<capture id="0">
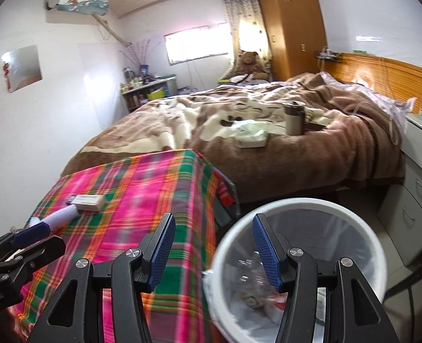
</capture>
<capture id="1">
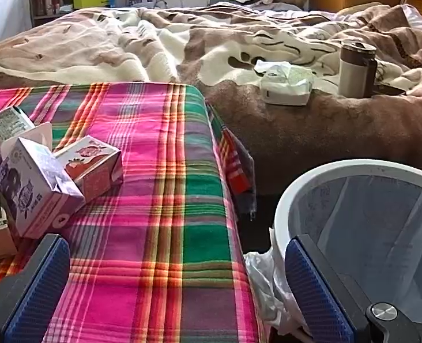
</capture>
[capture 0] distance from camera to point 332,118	0.654 m
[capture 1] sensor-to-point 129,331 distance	0.204 m
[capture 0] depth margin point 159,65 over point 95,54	0.794 m
